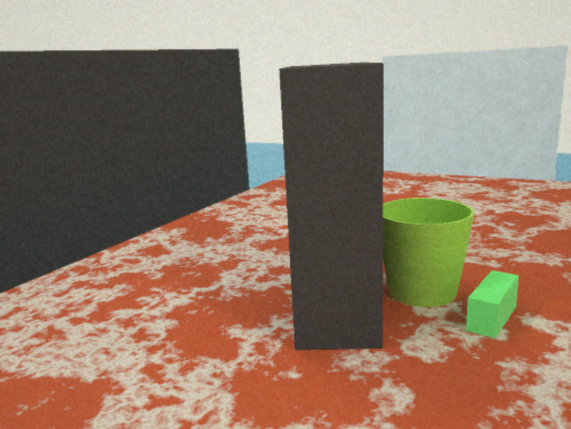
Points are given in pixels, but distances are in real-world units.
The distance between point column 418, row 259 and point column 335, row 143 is 6.0 in.
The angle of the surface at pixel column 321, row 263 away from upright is 0 degrees.
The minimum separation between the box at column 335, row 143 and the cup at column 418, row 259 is 0.3 in.
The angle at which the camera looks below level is 17 degrees.
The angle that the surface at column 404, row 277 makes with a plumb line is 9 degrees.
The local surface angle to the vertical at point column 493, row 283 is 90 degrees.
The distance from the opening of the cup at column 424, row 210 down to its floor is 3.0 in.
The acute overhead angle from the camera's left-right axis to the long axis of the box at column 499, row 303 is 53 degrees.
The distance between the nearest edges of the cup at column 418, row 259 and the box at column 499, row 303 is 0.9 in.
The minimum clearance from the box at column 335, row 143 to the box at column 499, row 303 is 2.8 in.
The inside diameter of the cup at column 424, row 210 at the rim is 3.3 in.
